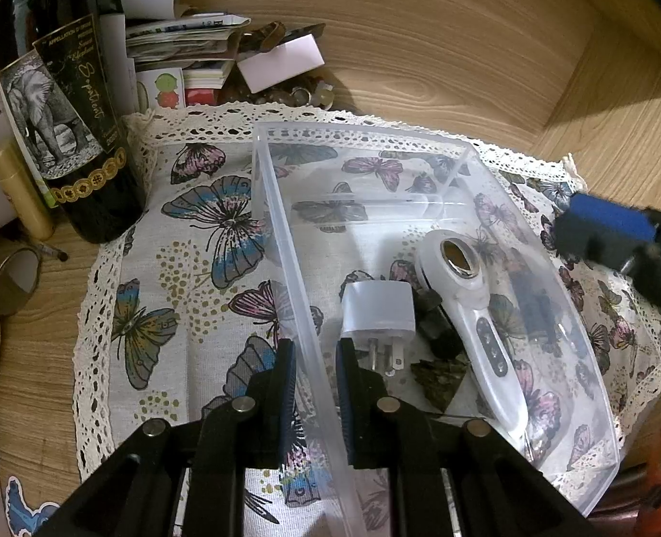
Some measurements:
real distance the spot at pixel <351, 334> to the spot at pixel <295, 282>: 5.5 cm
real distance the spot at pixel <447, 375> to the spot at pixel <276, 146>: 16.7 cm
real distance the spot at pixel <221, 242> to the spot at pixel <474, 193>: 18.6 cm
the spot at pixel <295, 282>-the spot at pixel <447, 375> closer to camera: The spot at pixel <295, 282>
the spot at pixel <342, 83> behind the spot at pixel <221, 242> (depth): 11.5 cm
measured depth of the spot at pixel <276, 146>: 16.0 cm
